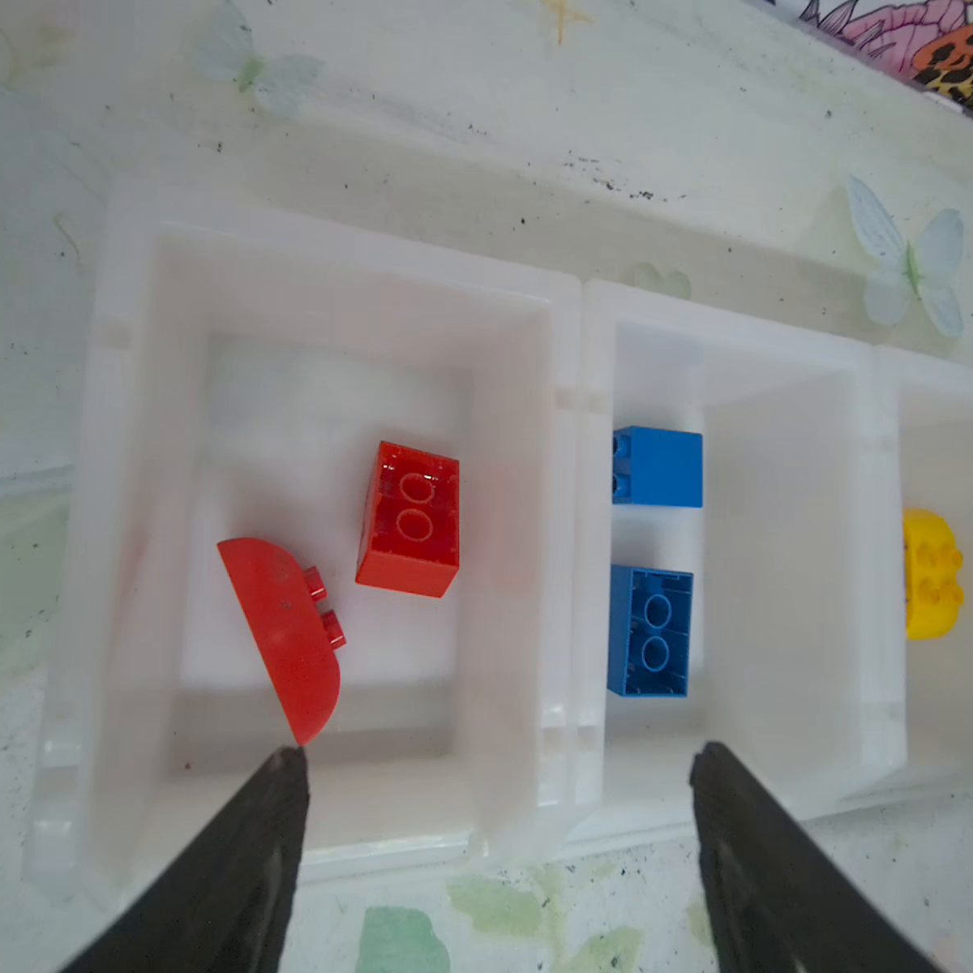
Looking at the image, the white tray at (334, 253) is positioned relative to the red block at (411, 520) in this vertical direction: up.
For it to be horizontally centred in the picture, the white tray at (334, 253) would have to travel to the right.
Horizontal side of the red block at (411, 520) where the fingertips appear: right
